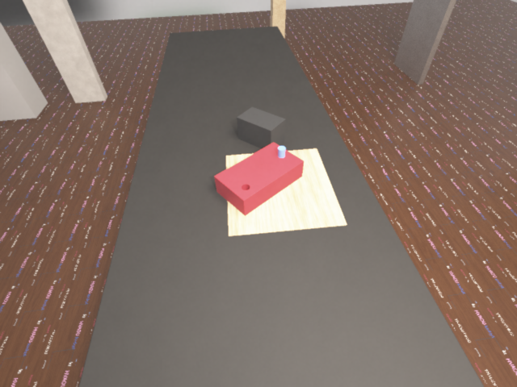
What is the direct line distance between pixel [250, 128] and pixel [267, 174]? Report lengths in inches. Approximately 7.0 inches.
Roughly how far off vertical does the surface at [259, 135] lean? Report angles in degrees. Approximately 0°.
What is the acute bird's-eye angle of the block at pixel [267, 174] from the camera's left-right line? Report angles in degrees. Approximately 42°.
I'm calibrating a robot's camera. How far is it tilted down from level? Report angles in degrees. Approximately 46°.
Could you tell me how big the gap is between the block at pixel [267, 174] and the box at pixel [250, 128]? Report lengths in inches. Approximately 0.8 inches.
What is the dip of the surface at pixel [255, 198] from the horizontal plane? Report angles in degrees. Approximately 89°.
